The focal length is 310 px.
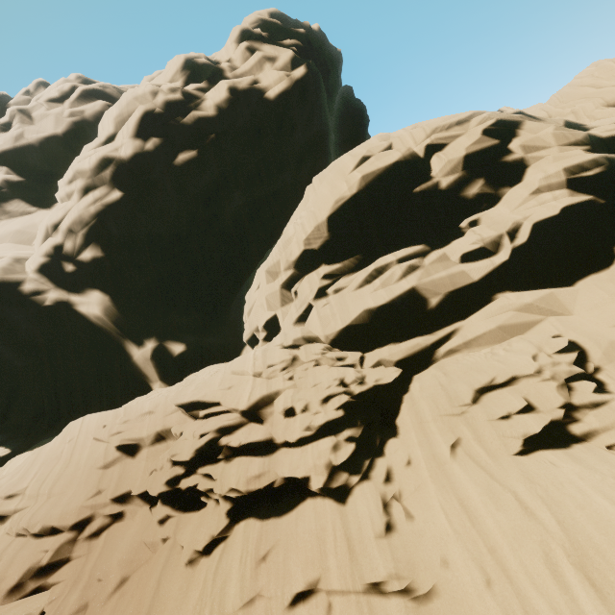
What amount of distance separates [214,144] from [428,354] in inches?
992

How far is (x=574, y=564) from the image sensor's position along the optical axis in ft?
19.3

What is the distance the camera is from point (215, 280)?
27750 millimetres

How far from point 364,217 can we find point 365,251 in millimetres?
1664

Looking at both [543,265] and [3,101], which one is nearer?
[543,265]

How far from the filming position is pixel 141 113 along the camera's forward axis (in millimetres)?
27266

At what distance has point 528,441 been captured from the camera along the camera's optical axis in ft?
27.5

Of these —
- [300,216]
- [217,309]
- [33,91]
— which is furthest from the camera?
[33,91]

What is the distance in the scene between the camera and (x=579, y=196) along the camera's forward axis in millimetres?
12430

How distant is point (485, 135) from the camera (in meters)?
14.5

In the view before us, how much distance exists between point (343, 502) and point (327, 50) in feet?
160

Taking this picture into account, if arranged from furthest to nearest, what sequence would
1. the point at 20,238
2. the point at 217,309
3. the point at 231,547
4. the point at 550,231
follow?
the point at 20,238 > the point at 217,309 > the point at 550,231 > the point at 231,547

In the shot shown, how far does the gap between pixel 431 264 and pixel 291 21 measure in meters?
42.6

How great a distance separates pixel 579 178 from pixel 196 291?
84.1 ft

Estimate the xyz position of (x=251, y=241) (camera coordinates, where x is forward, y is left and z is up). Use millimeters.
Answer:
(29344, 5364, 6281)

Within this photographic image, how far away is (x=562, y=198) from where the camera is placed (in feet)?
41.2

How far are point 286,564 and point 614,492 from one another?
7402mm

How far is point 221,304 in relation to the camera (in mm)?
27750

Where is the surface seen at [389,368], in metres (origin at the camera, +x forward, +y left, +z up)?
(11.98, -3.20, -2.38)

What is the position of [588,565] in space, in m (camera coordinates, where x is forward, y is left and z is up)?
(5.77, -5.27, -4.84)

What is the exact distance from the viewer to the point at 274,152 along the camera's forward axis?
28.8 meters

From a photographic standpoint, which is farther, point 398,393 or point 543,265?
point 543,265

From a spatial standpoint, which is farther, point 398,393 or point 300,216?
point 300,216
